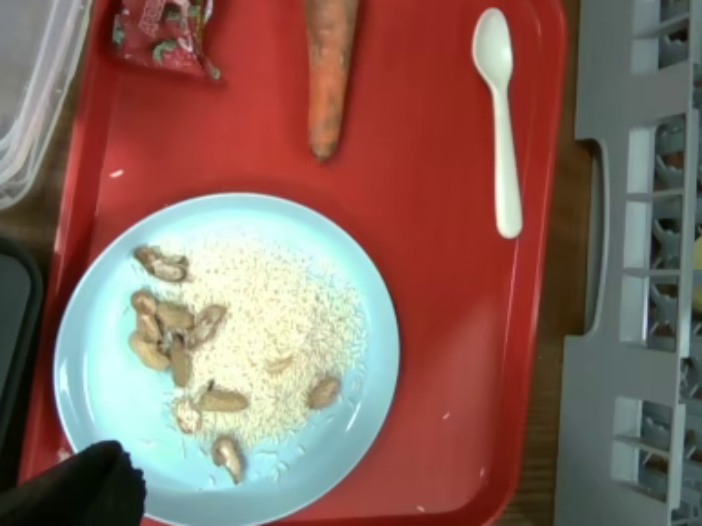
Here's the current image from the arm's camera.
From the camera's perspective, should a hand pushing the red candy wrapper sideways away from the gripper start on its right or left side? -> Right
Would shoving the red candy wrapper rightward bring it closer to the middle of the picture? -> Yes
